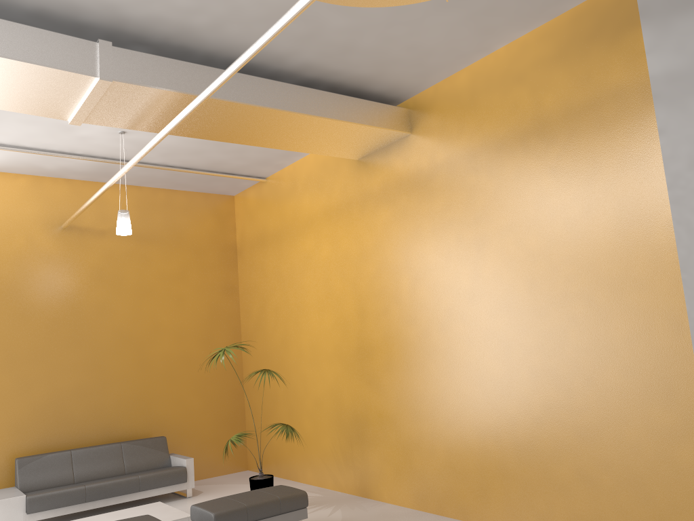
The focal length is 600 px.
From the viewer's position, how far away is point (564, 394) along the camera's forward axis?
5.11m

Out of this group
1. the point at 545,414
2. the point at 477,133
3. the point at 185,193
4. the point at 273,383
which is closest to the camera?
the point at 545,414

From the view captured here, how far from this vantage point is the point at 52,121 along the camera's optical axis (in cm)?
665

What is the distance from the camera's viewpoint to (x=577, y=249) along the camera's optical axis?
16.6 feet

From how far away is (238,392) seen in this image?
381 inches

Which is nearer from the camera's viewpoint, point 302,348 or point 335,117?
point 335,117

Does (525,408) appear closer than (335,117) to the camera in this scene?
Yes

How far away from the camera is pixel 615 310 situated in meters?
4.77

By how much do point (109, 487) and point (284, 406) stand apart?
2.53 meters

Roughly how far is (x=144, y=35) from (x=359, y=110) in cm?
225

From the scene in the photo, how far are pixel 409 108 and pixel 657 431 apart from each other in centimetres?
410

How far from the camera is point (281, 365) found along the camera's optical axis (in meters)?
8.83

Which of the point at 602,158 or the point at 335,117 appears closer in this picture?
the point at 602,158

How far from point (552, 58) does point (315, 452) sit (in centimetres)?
563

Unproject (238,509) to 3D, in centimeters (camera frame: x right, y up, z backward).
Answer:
(-100, -229, -552)

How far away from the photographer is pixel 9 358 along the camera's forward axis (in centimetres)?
784

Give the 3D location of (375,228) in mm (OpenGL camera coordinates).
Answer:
(337, 377, -7197)

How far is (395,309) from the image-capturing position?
6.86 m

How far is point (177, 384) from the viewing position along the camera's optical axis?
9.12 metres

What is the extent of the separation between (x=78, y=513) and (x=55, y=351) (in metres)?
2.13

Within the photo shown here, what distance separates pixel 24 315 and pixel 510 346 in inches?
249

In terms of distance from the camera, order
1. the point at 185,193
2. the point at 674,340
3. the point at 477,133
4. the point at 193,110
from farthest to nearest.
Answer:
the point at 185,193
the point at 477,133
the point at 193,110
the point at 674,340

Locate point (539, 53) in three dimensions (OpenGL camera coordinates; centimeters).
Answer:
(173, 186, -541)
